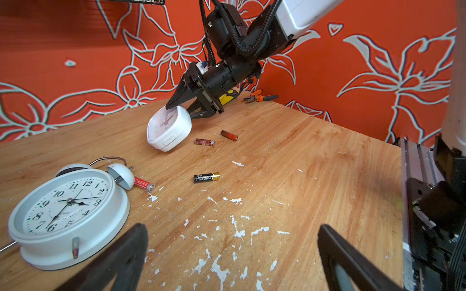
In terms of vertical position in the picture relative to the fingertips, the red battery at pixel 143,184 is further up.
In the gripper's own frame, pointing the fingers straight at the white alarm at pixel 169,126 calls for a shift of 0.146 metres left and 0.047 metres down.
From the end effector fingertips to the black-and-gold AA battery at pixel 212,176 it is 0.225 metres.
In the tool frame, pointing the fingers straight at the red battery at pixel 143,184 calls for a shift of 0.165 metres left and 0.108 metres down.
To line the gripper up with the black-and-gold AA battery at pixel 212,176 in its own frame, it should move 0.045 metres left and 0.112 metres down.
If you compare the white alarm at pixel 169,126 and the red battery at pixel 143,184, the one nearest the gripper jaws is the red battery.
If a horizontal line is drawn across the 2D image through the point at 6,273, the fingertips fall above it.
